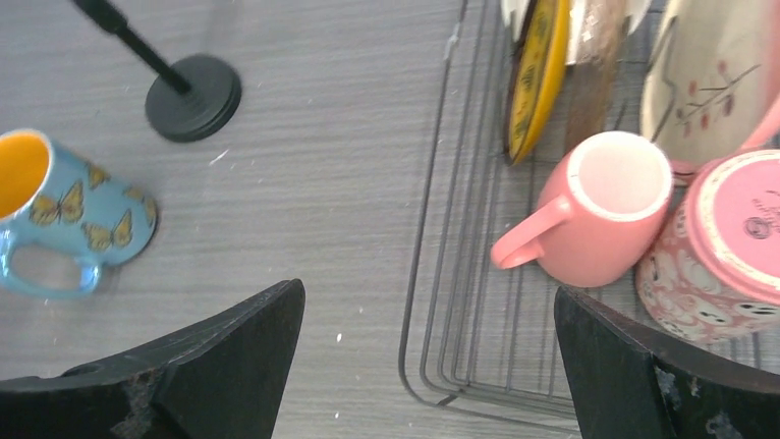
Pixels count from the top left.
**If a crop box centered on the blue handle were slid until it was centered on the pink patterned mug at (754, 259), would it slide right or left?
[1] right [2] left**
1

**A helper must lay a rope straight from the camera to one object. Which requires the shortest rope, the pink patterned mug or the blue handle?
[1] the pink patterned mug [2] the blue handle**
1

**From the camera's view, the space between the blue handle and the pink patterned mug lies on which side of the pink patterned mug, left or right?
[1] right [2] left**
2

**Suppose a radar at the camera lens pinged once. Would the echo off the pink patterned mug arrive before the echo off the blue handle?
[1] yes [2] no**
1

